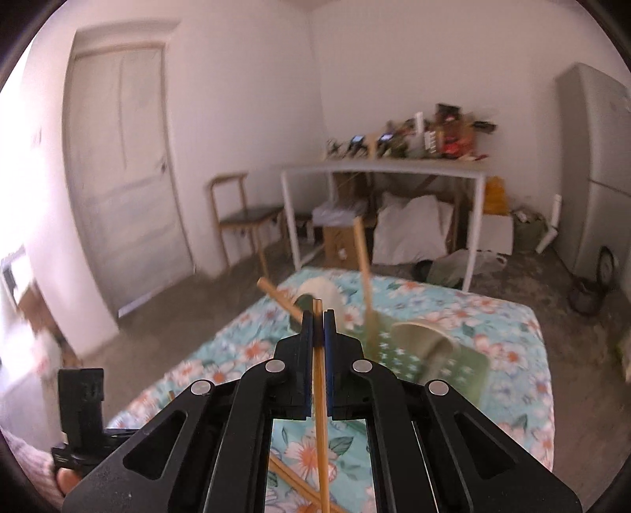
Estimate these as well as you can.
Looking at the chair at <245, 213> and the bowl at <422, 339>, the one further back is the chair.
From the camera's viewpoint, the closer of the spot at pixel <148, 377> and the spot at pixel <158, 293> is the spot at pixel <148, 377>.
Looking at the spot at pixel <291, 94> and the white shelf table at <386, 165>, the camera sits closer to the white shelf table at <386, 165>.
Ranking the spot at pixel <473, 186> and the spot at pixel <452, 169> by depth, the farther comes out as the spot at pixel <473, 186>.
Looking through the camera, the spot at pixel <243, 283> is about 1.60 m away.
The image puts the spot at pixel <278, 206> at a depth of 1.71 m.
The direct distance between the bowl at <422, 339> and the chair at <245, 213> works out to 1.70 m.
